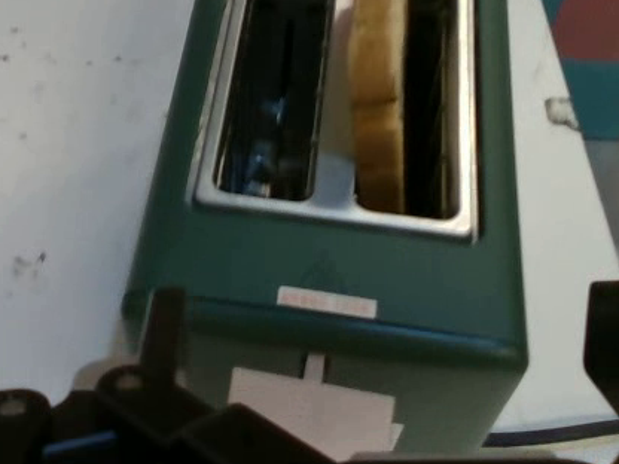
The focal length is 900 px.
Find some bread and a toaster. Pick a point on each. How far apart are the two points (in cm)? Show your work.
Bread: at (381, 79), depth ≈ 28.2 cm
Toaster: at (337, 289), depth ≈ 28.4 cm
Difference across the image ≈ 6.8 cm
Depth difference = 28.4 − 28.2 = 0.2 cm
Distance = √(difference across the image² + depth difference²) = √(6.8² + 0.2²) = 6.8 cm
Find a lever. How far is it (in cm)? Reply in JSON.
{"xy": [316, 406], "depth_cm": 30.1}
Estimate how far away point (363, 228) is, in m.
0.297
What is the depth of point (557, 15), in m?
1.043
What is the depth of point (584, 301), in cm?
46.7
